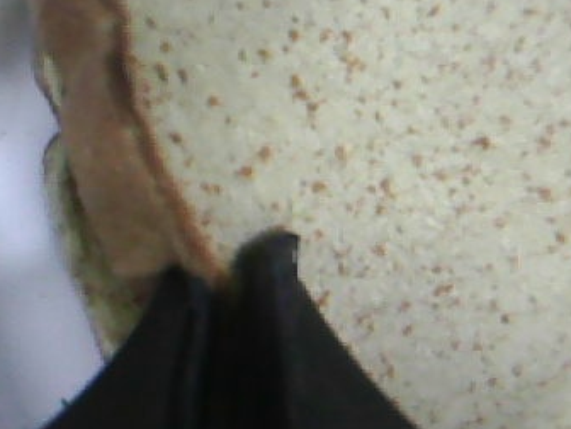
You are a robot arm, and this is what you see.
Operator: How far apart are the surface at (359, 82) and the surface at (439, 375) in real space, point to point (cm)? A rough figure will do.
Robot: 5 centimetres
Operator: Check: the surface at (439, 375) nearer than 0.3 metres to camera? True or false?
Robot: true
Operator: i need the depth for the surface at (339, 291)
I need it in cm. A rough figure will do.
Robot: 13 centimetres
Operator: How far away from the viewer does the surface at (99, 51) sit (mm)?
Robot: 119 millimetres
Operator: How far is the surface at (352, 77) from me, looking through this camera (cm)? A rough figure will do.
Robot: 13 centimetres
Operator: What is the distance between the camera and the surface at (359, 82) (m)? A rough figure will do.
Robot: 0.13 metres
